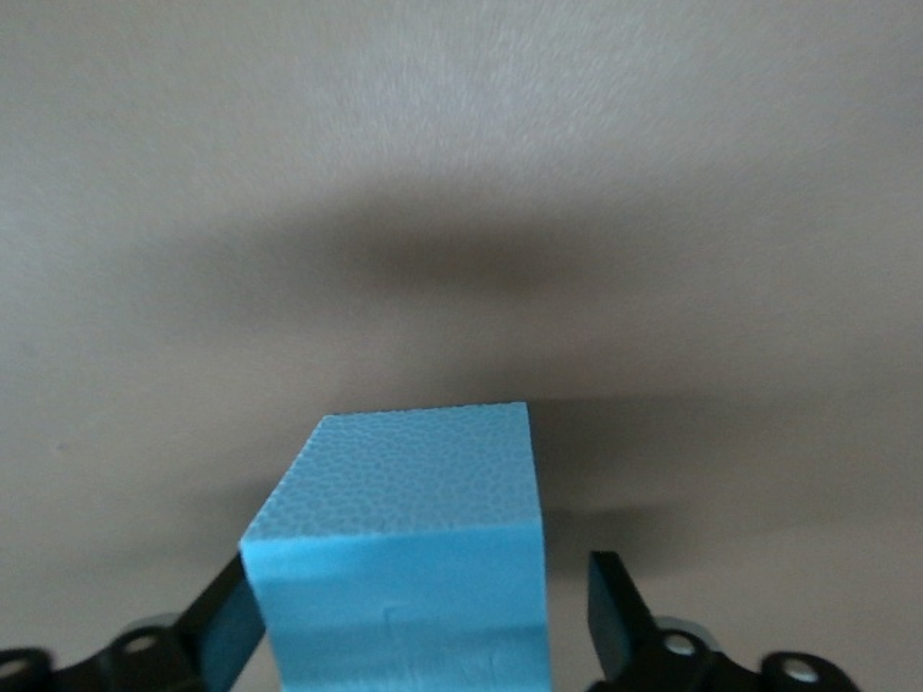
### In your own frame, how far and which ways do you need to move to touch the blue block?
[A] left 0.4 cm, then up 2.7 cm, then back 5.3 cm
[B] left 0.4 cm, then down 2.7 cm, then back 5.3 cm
[A] left 0.4 cm, then up 2.7 cm, then back 5.3 cm

